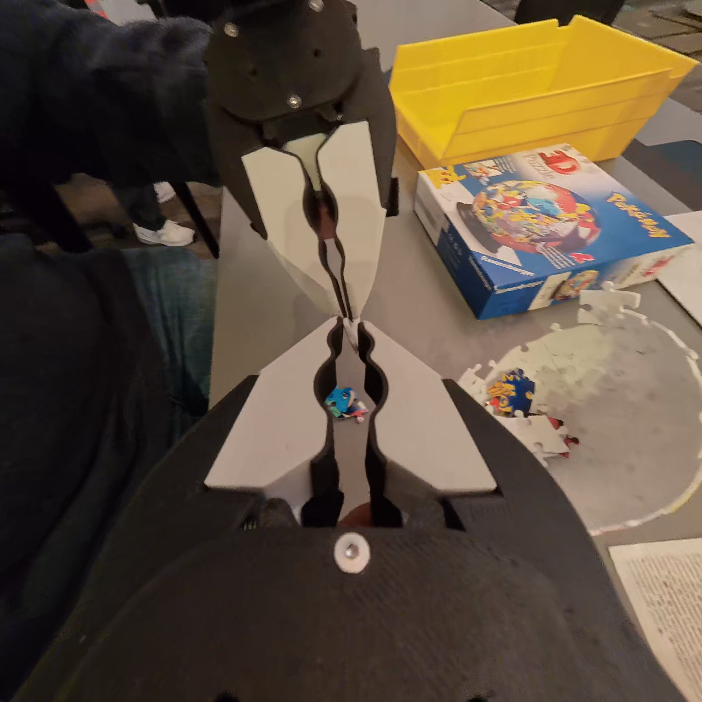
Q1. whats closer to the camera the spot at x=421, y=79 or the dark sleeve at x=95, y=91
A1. the dark sleeve at x=95, y=91

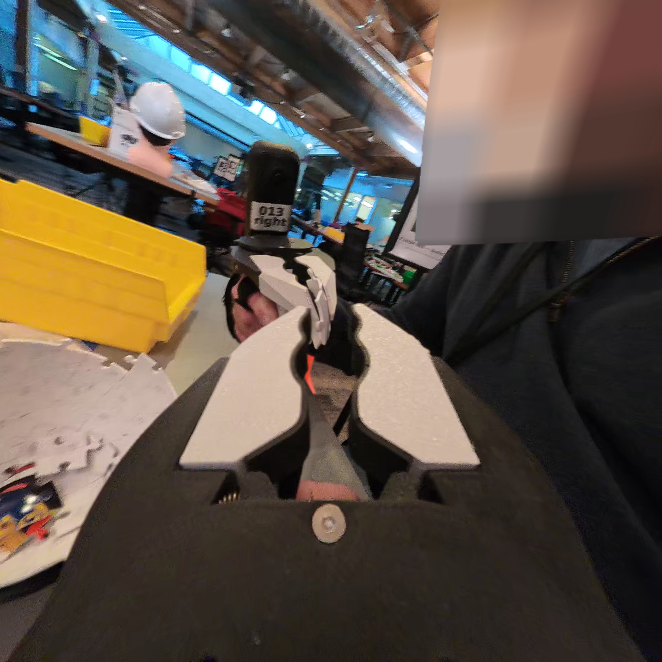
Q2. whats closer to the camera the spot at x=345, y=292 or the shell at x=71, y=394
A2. the shell at x=71, y=394

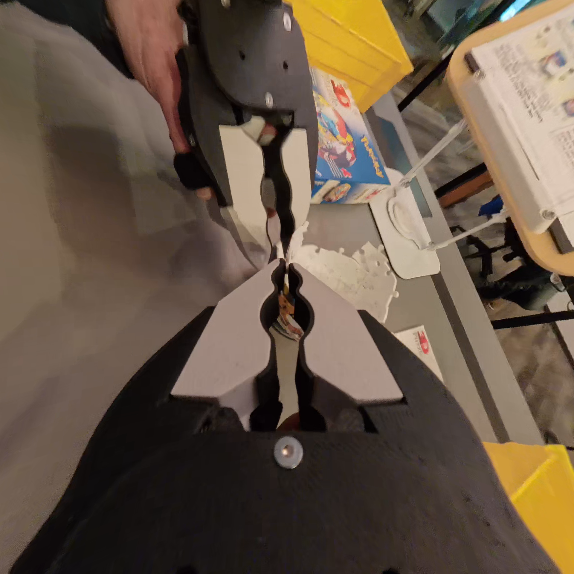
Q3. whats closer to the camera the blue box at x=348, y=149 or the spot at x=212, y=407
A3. the spot at x=212, y=407

